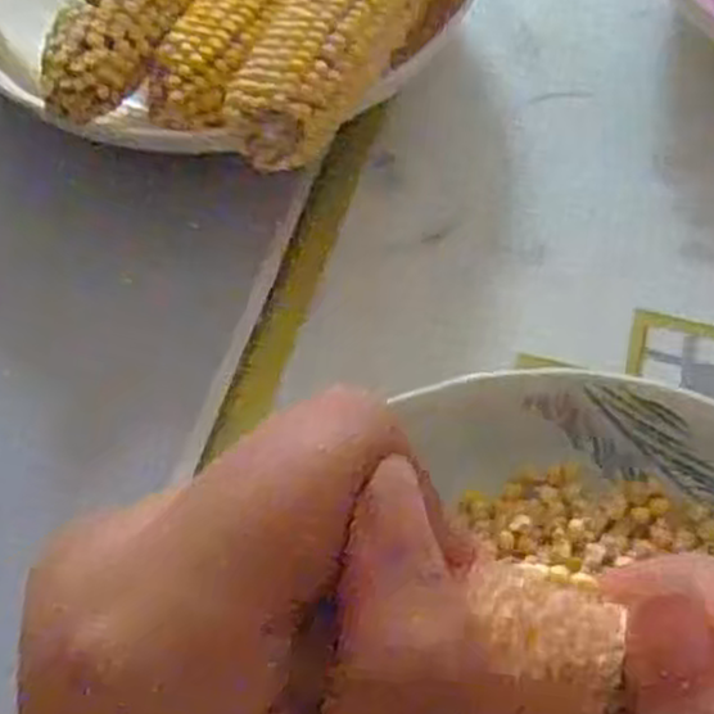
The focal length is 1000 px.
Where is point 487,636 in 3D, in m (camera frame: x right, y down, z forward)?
(0.020, 0.043, 0.156)

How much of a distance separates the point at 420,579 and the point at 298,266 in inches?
8.44

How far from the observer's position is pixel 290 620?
13.8 centimetres

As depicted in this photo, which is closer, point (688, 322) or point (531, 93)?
point (688, 322)

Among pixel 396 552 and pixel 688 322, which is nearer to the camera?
pixel 396 552

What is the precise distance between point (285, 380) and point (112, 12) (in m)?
0.137

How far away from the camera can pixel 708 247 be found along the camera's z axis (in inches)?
13.45

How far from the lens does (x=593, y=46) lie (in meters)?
0.397

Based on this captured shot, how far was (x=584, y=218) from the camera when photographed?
1.158ft

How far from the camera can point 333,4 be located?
1.006 ft

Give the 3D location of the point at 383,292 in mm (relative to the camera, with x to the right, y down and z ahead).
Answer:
(9, -22, 344)

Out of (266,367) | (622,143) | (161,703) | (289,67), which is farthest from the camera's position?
(622,143)

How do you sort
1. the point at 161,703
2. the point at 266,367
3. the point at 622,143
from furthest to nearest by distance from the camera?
1. the point at 622,143
2. the point at 266,367
3. the point at 161,703

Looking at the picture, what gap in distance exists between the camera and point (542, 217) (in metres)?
0.355

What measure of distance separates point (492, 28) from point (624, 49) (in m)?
0.053

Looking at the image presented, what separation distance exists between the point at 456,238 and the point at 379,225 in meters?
0.028

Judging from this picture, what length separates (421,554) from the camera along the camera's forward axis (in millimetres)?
146

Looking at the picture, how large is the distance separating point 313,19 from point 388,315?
9.8 centimetres

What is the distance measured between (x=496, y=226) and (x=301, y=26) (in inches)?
3.97

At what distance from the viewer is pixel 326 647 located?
0.139 metres

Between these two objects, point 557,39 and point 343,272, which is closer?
point 343,272

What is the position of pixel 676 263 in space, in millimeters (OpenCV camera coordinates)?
(108, -32, 338)

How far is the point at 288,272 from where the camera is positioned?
348 millimetres
